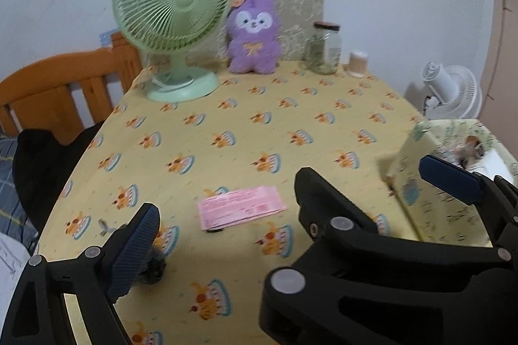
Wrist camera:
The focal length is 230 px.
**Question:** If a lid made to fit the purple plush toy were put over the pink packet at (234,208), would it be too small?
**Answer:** no

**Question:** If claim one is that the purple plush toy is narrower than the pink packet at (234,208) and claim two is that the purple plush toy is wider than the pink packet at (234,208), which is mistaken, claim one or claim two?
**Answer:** claim one

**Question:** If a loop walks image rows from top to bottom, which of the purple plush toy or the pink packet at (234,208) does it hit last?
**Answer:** the pink packet

